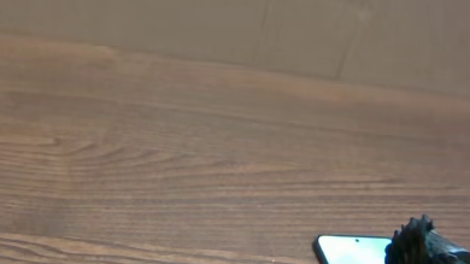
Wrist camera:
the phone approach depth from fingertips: 16 cm
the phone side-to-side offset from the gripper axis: 14 cm to the right
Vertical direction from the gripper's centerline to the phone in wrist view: down
